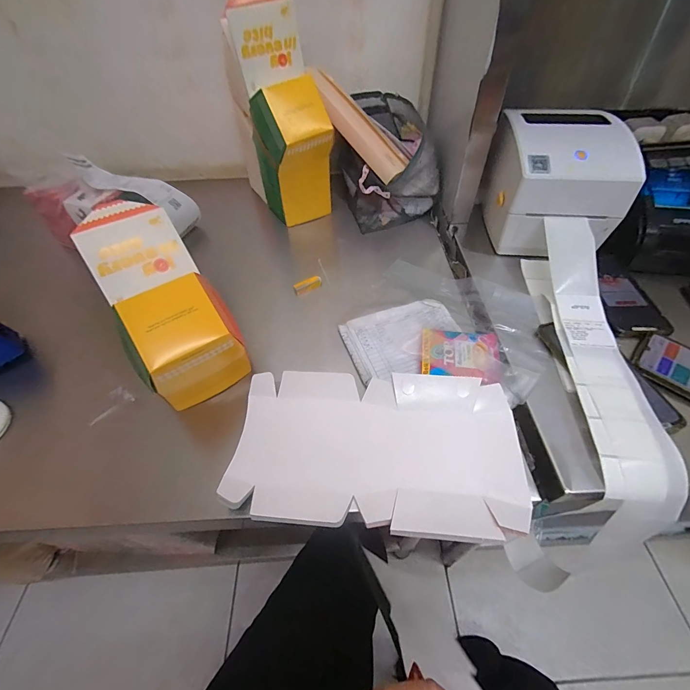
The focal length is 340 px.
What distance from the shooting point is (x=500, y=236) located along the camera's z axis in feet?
1.847

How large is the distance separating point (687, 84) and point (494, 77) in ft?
4.294

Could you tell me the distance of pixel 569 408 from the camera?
15.68 inches

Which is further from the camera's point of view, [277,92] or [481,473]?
[277,92]

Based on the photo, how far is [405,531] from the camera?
326 millimetres

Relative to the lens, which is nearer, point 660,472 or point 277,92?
point 660,472

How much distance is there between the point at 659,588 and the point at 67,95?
6.401ft

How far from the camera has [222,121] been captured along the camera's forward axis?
79.6 cm

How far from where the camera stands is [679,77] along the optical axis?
1.178 meters

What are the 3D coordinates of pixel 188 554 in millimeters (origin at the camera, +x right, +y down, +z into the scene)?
(-389, 520, 854)

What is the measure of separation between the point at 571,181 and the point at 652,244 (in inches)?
7.26

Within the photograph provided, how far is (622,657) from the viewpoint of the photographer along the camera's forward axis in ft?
2.933

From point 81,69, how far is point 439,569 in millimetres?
1501

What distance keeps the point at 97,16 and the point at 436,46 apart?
667 millimetres

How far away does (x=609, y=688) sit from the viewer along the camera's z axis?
823mm

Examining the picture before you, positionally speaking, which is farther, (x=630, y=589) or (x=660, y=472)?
(x=630, y=589)

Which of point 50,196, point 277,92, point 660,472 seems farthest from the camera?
point 50,196

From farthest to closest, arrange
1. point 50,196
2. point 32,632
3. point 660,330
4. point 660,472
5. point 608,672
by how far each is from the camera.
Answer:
point 32,632, point 608,672, point 50,196, point 660,330, point 660,472

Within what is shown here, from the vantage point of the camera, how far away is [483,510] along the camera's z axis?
0.342m

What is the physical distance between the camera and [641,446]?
356 mm

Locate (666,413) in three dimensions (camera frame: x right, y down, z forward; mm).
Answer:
(366, 77, 381)

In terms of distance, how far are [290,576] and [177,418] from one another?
30.1 cm

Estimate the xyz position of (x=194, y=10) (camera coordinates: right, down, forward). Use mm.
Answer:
(-281, -626, 613)
